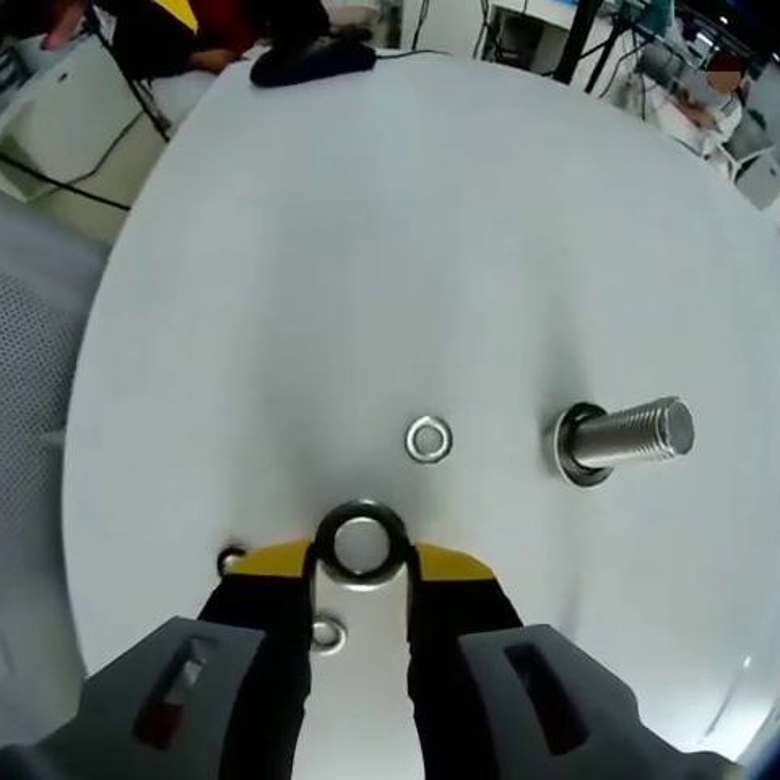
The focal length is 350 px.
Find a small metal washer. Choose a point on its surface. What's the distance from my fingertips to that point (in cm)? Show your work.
Where the fingertips would meet: pixel (358, 555), depth ~ 12.5 cm
Small metal washer: pixel (428, 423), depth ~ 13.2 cm
Forward = object depth - fingertip depth = 13.2 - 12.5 = 0.7 cm
Right of the fingertips ~ 2.7 cm
Down from the fingertips ~ -5.2 cm
Straight-line distance = sqrt(forward**2 + right**2 + down**2) = sqrt(0.7**2 + 2.7**2 + (-5.2)**2) = 5.9 cm
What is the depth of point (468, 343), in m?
0.138
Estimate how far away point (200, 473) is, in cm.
13.3
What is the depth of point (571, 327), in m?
0.137
